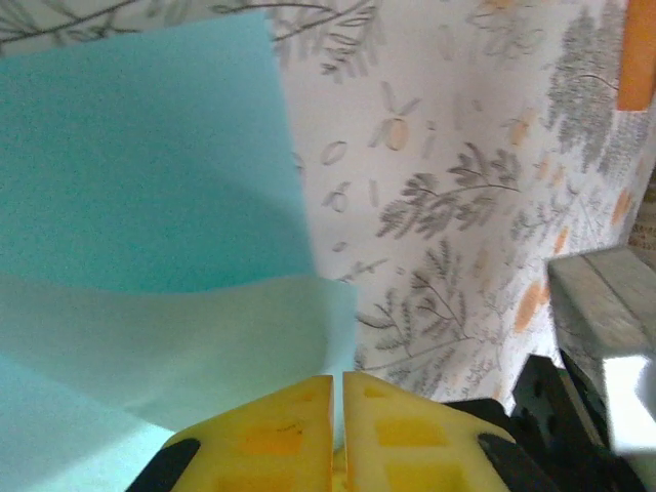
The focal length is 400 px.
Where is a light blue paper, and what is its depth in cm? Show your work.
Position in the image: (149, 178)
Endpoints: (119, 37), (160, 291)
Apparent size = sqrt((160 - 119)**2 + (291 - 37)**2) = 257 px
True size ~ 4.6 cm
Depth = focal length * true size / apparent size = 400 * 4.6 / 257 = 7.2 cm
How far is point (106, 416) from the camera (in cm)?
8.0
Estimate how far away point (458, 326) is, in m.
0.196
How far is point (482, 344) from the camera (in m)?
0.230
